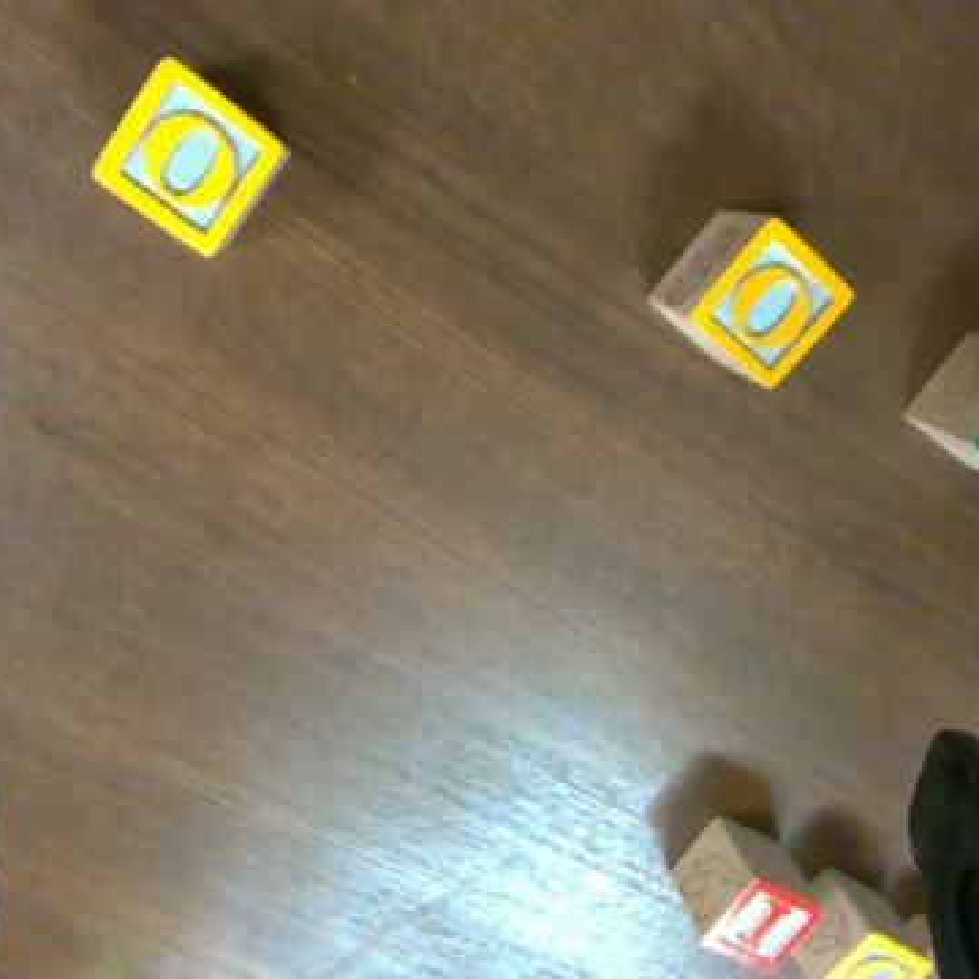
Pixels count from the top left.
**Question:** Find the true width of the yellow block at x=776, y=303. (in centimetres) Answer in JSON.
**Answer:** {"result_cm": 3}

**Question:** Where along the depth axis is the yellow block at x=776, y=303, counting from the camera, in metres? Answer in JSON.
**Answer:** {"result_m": 0.21}

